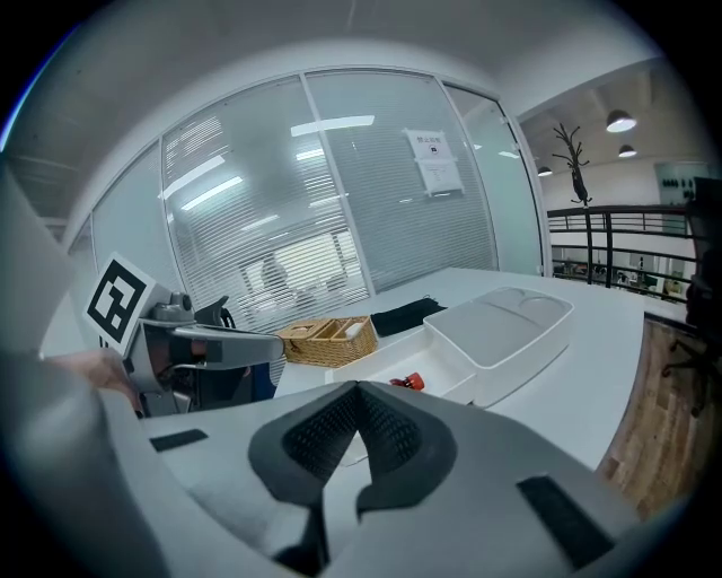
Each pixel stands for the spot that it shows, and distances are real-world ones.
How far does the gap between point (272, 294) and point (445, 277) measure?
94.5cm

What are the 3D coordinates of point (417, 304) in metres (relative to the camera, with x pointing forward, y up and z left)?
(0.630, -0.040, -0.215)

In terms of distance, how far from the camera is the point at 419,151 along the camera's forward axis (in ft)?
2.836

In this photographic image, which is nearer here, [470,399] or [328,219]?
[470,399]

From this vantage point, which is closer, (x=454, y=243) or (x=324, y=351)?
(x=324, y=351)

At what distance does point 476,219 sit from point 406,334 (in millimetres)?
1120

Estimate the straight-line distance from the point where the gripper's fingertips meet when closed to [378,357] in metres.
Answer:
0.242

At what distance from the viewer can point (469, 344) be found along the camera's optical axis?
0.234 m

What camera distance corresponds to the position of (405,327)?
19.79 inches

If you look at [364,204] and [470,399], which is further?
[364,204]

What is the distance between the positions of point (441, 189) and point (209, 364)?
128.1 centimetres

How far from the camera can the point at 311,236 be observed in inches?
33.75

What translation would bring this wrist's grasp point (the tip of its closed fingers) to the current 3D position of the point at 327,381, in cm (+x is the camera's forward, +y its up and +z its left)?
(19.9, -11.5, 5.8)

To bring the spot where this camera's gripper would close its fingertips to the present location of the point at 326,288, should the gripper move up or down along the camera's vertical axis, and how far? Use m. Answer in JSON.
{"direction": "up", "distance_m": 0.082}

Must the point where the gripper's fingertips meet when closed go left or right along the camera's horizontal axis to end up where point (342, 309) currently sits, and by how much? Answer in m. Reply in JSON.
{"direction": "left", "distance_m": 0.096}

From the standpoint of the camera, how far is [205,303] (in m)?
0.794

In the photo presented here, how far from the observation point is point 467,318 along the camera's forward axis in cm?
30.3

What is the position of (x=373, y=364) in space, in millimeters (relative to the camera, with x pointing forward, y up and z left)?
(333, -143, -25)

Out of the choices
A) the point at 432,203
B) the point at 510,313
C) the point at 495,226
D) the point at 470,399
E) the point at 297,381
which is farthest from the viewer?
the point at 495,226

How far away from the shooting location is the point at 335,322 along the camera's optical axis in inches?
20.46

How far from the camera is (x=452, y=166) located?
92.4 centimetres

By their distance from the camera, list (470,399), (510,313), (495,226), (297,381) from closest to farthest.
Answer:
(470,399) < (510,313) < (297,381) < (495,226)

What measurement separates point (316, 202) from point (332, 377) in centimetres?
84.7

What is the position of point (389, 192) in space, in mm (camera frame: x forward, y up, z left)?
(890, 583, -162)

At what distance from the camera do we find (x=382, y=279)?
979 millimetres

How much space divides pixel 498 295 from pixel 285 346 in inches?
23.19

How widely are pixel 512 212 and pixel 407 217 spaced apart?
3.453ft
